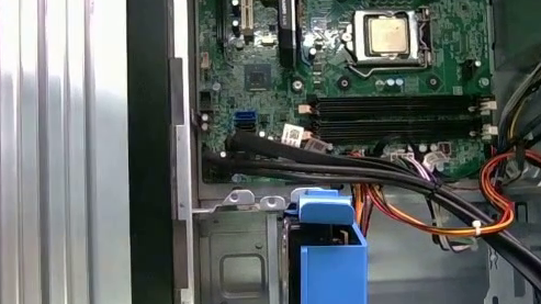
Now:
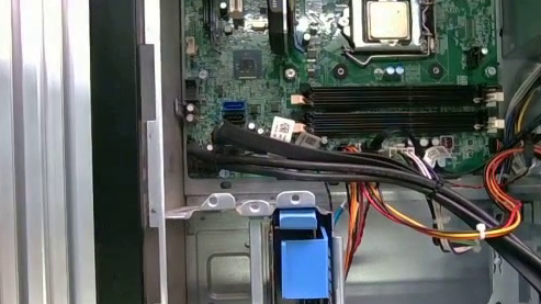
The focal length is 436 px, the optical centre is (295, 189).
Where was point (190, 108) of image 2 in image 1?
[205, 117]
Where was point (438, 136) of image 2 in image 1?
[436, 142]
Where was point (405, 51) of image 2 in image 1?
[404, 63]
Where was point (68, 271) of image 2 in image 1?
[88, 272]
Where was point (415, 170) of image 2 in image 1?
[415, 173]
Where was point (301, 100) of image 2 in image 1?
[308, 110]
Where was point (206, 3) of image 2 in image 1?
[220, 21]
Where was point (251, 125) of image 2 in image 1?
[262, 133]
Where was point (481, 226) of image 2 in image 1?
[476, 223]
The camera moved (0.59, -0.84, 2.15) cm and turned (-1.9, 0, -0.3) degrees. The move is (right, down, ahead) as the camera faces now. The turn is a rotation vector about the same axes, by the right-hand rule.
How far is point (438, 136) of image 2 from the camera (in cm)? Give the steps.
Match in image 1: (436, 142)
Lens distortion: small
Without the rotation = (436, 142) rotated by (1.9, 0, 0.3) degrees = (437, 128)
Disparity in y = 128 - 136 = -8 px, too small to triangulate
Estimated depth: about 33.1 cm
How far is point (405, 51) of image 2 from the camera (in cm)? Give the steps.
Match in image 1: (404, 63)
Lens distortion: small
Without the rotation = (404, 63) rotated by (1.9, 0, 0.3) degrees = (406, 48)
Disparity in y = 48 - 51 = -3 px, too small to triangulate
Estimated depth: about 33.2 cm
